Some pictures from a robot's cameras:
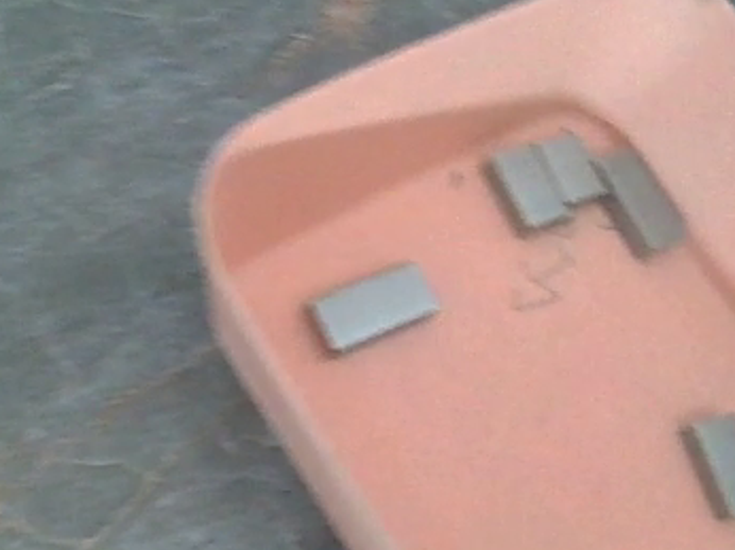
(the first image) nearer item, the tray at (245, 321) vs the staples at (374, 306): the tray
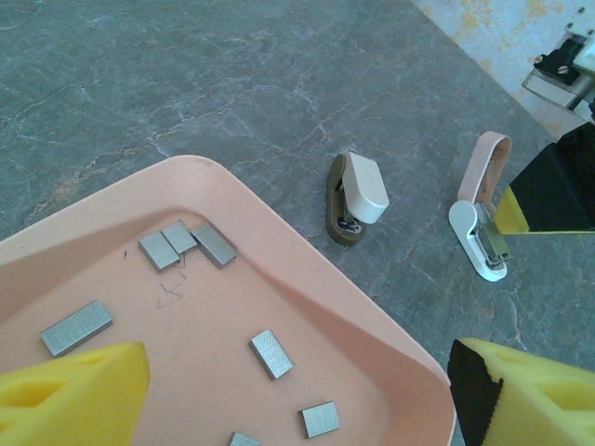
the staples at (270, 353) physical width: 13 millimetres
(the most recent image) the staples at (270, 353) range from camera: 183 millimetres
